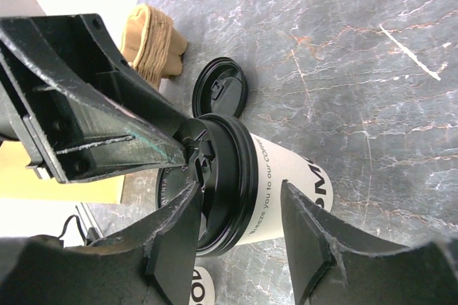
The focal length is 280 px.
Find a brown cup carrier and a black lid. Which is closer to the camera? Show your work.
Brown cup carrier: at (152, 48), depth ~ 40.8 cm
Black lid: at (219, 97), depth ~ 35.6 cm
Depths: 35.6 < 40.8
Answer: black lid
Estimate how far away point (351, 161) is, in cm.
22.2
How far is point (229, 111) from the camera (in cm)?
34.1
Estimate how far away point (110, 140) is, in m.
0.178
